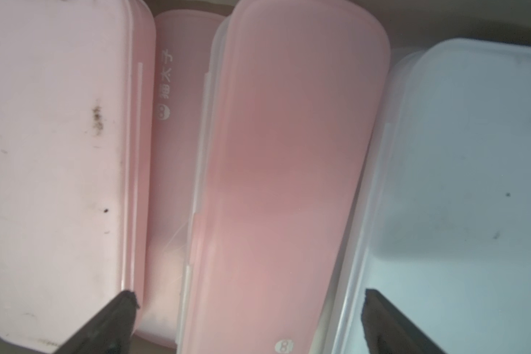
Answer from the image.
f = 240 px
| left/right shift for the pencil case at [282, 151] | 14 millimetres to the right |
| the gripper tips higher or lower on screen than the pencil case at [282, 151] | lower |
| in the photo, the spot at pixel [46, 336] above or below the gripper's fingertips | below |
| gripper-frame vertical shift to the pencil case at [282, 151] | 41 millimetres up |
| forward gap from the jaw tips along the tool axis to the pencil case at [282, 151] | 35 millimetres |
